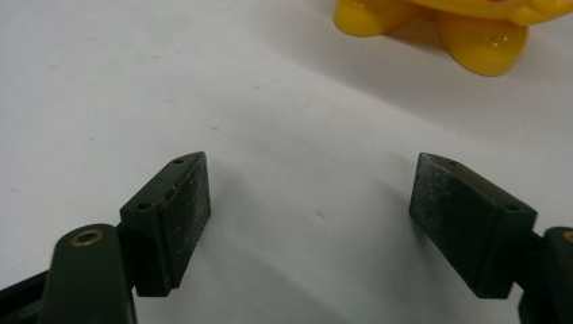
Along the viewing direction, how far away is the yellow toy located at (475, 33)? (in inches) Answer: 5
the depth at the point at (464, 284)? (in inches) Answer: 4
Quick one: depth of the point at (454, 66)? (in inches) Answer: 5
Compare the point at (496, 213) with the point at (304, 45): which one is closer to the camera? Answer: point at (496, 213)
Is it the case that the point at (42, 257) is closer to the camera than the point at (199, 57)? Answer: Yes.
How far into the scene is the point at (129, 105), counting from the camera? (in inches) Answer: 5
